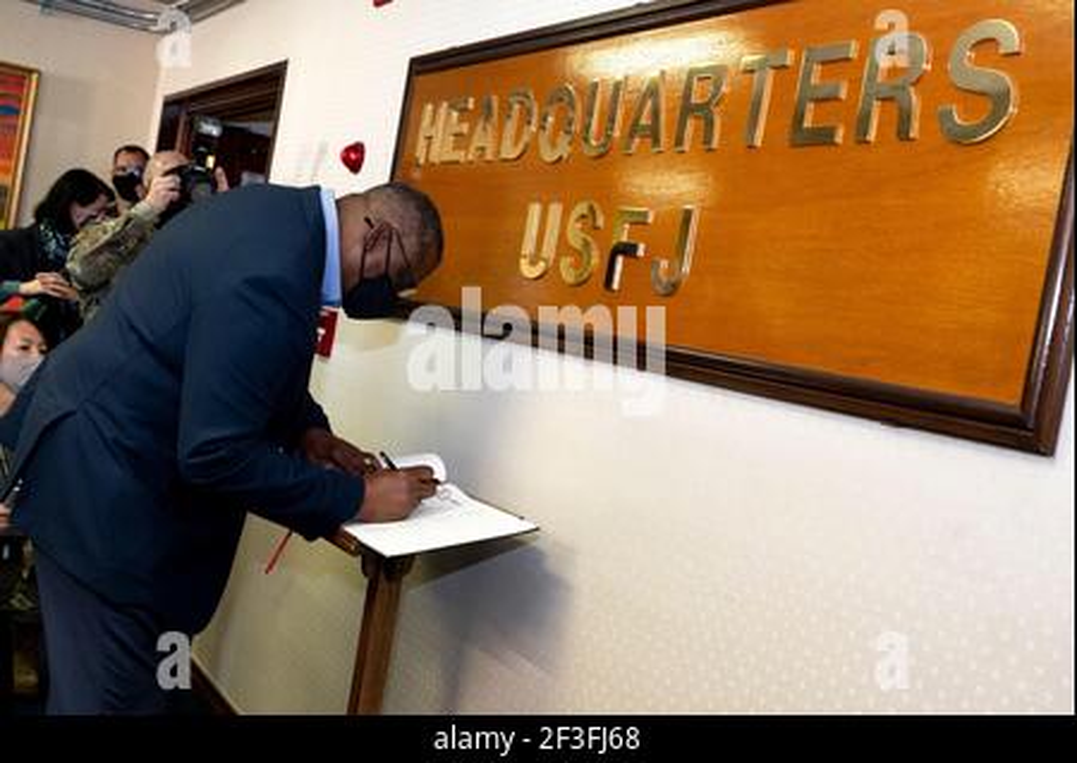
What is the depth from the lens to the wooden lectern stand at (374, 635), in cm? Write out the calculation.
Edge pixels: (347, 535), (358, 714)
Real size parallel to the image plane ~ 34.0 cm
Apparent size = sqrt((358 - 347)**2 + (714 - 535)**2) = 179 px
Focal length ~ 860 px
Distance from the camera = focal length * real size / apparent size = 860 * 34.0 / 179 = 163.4 cm
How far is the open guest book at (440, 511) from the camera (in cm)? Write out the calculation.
Edge pixels: (343, 527), (538, 527)
Real size parallel to the image plane ~ 34.3 cm
Apparent size = 538 - 343 = 195 px
Distance from the camera = focal length * real size / apparent size = 860 * 34.3 / 195 = 151.3 cm
